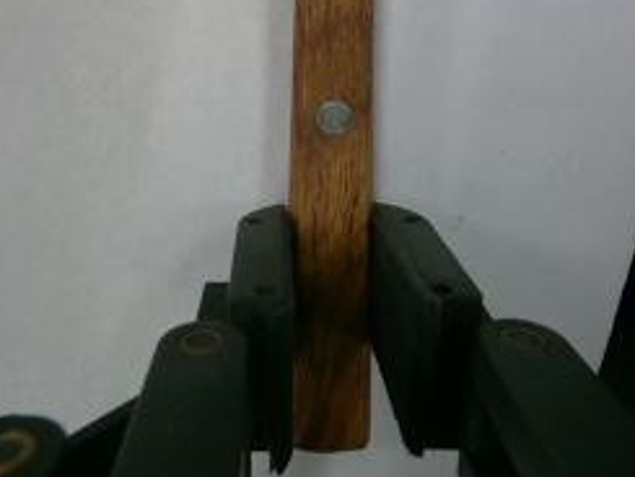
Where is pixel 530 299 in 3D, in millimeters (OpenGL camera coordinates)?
(42, -12, -115)

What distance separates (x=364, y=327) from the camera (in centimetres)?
9.1

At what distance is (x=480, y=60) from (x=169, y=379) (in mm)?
85

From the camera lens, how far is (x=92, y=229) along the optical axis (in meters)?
0.11

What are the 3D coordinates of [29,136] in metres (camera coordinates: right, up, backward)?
(-0.057, 0.020, -0.107)

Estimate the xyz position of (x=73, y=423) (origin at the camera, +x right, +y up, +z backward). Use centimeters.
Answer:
(-5.0, -3.8, -11.4)

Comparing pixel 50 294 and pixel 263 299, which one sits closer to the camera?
pixel 263 299

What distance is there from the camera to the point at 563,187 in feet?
0.37

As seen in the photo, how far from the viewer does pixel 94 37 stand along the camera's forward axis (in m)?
0.10

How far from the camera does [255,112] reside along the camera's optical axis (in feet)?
0.35

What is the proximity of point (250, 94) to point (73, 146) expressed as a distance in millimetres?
36

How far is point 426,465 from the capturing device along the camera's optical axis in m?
0.12

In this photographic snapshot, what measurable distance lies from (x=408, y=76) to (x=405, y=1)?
0.047 ft

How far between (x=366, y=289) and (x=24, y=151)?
7.2 cm

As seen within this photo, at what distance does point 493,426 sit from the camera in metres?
0.07

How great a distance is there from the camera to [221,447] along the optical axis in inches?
1.97

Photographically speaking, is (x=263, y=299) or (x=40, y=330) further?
(x=40, y=330)

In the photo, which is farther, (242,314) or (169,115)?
(169,115)

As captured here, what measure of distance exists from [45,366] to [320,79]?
0.260 ft

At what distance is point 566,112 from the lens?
11.1cm
